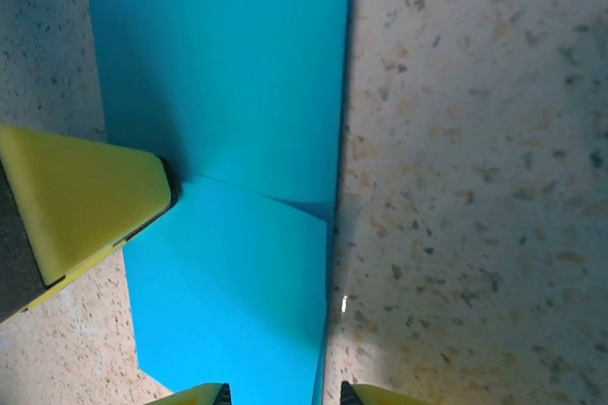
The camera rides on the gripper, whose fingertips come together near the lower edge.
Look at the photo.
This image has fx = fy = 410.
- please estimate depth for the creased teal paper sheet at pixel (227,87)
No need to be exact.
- 10 cm
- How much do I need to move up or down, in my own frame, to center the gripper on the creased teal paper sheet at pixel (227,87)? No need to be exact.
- up: 6 cm
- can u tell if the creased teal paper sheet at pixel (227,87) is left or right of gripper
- left
